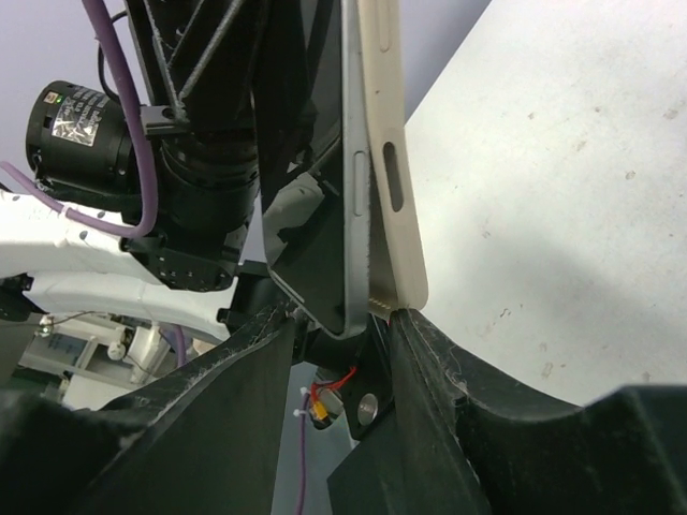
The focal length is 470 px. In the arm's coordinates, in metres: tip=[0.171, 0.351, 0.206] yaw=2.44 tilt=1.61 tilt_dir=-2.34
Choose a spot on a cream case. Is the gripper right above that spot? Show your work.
Cream case: pixel (396, 182)
Where the gripper would land: (664, 453)
Gap right in the picture ~ 0.045 m (measured parallel to the ground, though from here the point appears left of the landing spot)
Gap up in the picture ~ 0.008 m
Picture right, in the arm's axes = (cos(yaw), sin(yaw)) = (cos(2.44), sin(2.44)) = (-0.764, 0.645)
Picture up, in the arm's axes = (-sin(yaw), cos(yaw)) = (-0.645, -0.764)
Move = gap right * picture right + gap up * picture up = 0.045 * (-0.764, 0.645) + 0.008 * (-0.645, -0.764) = (-0.040, 0.023) m
New position = tip + move = (0.171, 0.351) + (-0.040, 0.023) = (0.131, 0.374) m
Length of the move = sqrt((-0.040)**2 + 0.023**2) = 0.046 m
Lined up (within 0.02 m)? 0.046 >= 0.02, so no
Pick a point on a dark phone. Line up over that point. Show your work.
Dark phone: pixel (326, 193)
Where the gripper would land: (664, 453)
Gap right in the picture ~ 0.029 m (measured parallel to the ground, though from here the point appears left of the landing spot)
Gap up in the picture ~ 0.012 m
Picture right, in the arm's axes = (cos(yaw), sin(yaw)) = (cos(2.44), sin(2.44)) = (-0.764, 0.645)
Picture up, in the arm's axes = (-sin(yaw), cos(yaw)) = (-0.645, -0.764)
Move = gap right * picture right + gap up * picture up = 0.029 * (-0.764, 0.645) + 0.012 * (-0.645, -0.764) = (-0.030, 0.010) m
New position = tip + move = (0.171, 0.351) + (-0.030, 0.010) = (0.141, 0.361) m
Length of the move = sqrt((-0.030)**2 + 0.010**2) = 0.032 m
Lined up before moving (within 0.02 m)? 0.032 >= 0.02, so no
